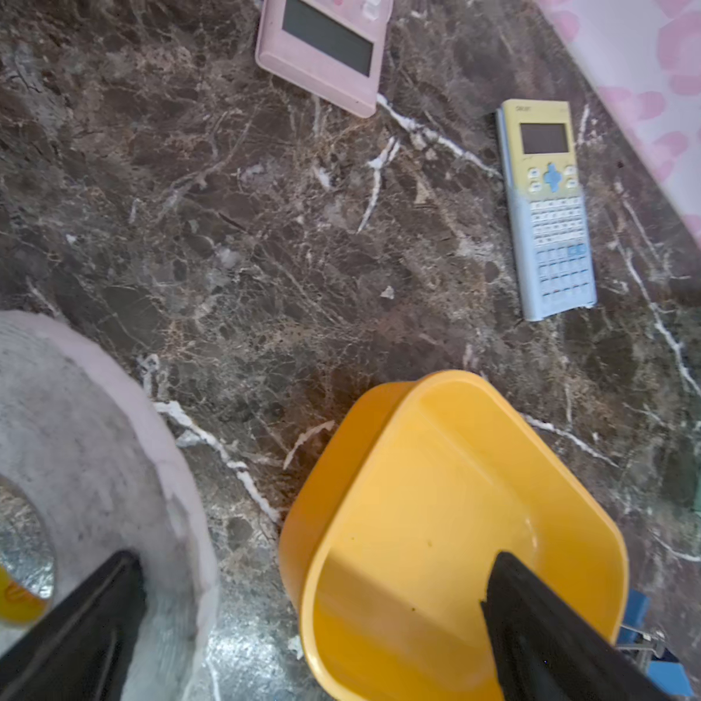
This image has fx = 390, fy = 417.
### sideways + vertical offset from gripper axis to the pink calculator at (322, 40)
right: 0.5 centimeters / up: 13.6 centimeters

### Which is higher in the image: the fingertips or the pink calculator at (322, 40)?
the pink calculator at (322, 40)

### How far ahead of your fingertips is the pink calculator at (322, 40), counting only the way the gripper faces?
22.4 centimeters

